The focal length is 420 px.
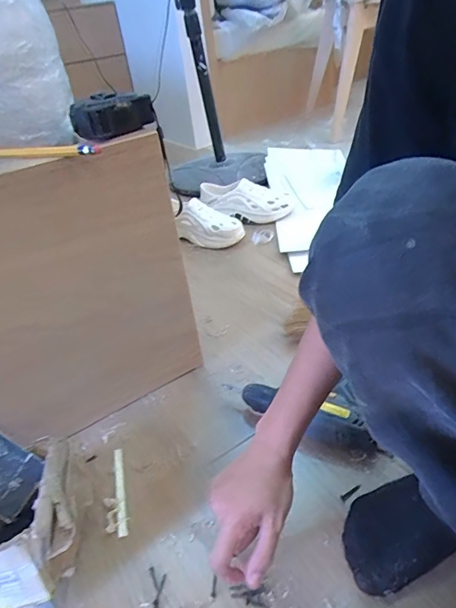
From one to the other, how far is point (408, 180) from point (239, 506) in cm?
33.9

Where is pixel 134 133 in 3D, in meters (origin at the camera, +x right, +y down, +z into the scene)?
(-0.110, -0.200, 0.497)

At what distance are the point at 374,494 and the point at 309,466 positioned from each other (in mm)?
89

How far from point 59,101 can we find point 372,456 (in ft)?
1.940

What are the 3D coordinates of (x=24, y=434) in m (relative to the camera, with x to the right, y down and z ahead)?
(-0.272, 0.174, 0.566)

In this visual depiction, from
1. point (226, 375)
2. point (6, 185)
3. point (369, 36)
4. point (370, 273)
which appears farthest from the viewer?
point (369, 36)

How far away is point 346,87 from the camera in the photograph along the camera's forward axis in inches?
61.64

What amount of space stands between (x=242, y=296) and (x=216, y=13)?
1.369 meters

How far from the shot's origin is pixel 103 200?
496 millimetres

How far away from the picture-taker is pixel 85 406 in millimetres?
609

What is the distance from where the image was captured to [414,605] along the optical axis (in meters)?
0.408

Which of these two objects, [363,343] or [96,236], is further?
[96,236]

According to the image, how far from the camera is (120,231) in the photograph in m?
0.528

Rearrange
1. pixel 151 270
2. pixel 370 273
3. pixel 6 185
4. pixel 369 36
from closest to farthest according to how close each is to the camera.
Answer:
pixel 370 273 → pixel 6 185 → pixel 151 270 → pixel 369 36

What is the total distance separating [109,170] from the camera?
484 mm

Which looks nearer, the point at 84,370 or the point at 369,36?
the point at 84,370

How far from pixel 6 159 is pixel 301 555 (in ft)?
1.781

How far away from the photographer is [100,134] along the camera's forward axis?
47.2cm

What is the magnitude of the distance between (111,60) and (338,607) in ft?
7.690

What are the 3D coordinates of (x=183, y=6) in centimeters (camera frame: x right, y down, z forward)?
(-12.6, -85.1, 121.0)

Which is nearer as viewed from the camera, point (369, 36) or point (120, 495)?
point (120, 495)

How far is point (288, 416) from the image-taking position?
43.6 centimetres

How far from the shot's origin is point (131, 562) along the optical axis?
467 mm
